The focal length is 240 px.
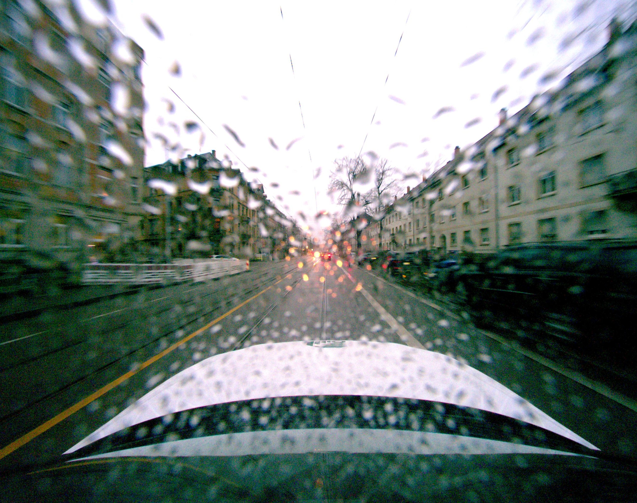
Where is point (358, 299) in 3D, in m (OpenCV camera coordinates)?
(1.19, 1.62, 7.92)

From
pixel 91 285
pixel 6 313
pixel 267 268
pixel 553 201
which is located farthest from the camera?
pixel 267 268

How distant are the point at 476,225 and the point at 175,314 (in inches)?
1029

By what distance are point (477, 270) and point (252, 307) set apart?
6.22 m

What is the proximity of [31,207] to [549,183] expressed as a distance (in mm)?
32307

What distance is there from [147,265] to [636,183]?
23.9 meters

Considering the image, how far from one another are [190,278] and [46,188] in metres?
10.4

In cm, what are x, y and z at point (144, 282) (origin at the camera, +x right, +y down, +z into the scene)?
(-867, 156, 1158)

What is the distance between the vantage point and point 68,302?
10256 millimetres

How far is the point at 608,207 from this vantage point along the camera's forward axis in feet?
41.0

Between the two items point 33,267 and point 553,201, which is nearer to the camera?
point 33,267

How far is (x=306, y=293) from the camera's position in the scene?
9.09 meters

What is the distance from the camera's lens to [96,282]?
11.0 metres

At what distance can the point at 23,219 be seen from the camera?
44.8ft

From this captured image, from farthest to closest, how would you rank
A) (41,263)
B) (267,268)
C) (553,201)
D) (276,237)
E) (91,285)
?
(276,237) → (267,268) → (553,201) → (41,263) → (91,285)

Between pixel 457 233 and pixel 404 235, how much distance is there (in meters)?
18.2

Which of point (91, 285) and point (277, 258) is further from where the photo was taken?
point (277, 258)

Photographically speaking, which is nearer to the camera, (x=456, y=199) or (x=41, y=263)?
(x=41, y=263)

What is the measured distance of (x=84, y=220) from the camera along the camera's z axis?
1681cm

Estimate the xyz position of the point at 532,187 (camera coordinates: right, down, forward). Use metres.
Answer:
(15.03, -4.43, 17.13)

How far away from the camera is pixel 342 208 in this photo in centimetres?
5520

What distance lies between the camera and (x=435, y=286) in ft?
30.9

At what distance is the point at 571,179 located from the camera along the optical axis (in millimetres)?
14370
